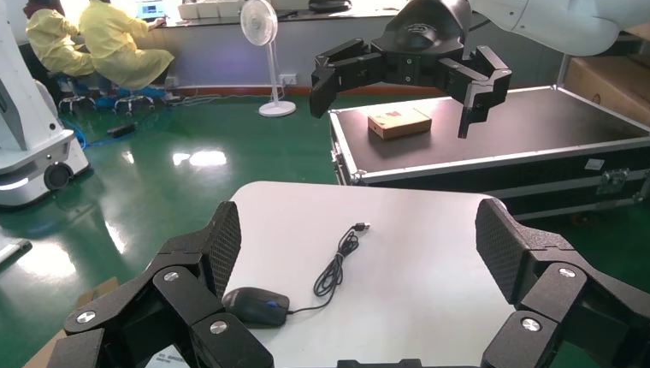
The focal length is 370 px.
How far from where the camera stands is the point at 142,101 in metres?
3.79

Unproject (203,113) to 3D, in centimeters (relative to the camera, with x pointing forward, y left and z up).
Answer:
(352.5, 113.1, 66.0)

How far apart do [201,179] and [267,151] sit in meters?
0.57

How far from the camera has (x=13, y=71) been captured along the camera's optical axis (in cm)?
220.3

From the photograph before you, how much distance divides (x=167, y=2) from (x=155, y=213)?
2652 mm

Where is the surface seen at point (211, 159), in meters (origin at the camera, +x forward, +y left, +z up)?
(2.786, 0.839, 0.179)

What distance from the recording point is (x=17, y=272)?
1.81 m

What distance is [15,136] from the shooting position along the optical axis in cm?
232.4

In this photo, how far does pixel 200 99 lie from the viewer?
3842mm

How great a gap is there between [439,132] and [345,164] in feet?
1.48

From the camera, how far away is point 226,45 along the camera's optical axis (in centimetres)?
379.7

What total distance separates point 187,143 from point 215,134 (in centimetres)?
24.5

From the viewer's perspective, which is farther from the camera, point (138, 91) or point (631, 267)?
point (138, 91)

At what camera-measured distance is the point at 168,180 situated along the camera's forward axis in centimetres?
253.5

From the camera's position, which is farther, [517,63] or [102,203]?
[517,63]

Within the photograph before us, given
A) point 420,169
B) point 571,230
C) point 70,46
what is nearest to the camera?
point 420,169

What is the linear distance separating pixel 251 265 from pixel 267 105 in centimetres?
309.3

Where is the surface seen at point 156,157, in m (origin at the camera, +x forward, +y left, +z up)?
(2.811, 1.262, 0.200)

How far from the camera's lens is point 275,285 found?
0.61 m

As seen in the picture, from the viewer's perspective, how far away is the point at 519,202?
1518 mm

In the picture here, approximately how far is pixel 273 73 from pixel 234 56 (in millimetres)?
674

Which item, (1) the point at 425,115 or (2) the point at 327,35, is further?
(2) the point at 327,35

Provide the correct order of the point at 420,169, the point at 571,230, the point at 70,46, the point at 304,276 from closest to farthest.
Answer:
1. the point at 304,276
2. the point at 420,169
3. the point at 571,230
4. the point at 70,46
